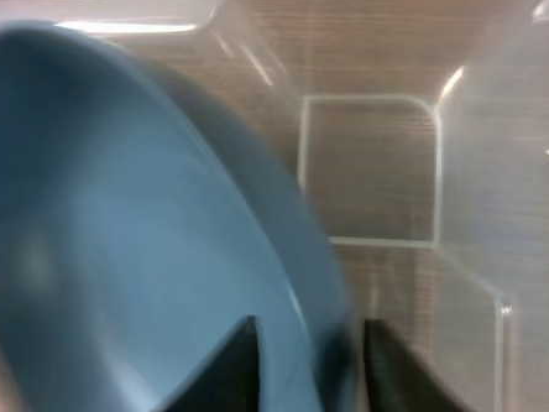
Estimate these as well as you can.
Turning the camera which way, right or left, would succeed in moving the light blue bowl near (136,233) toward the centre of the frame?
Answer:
left
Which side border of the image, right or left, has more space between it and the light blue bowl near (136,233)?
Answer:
right
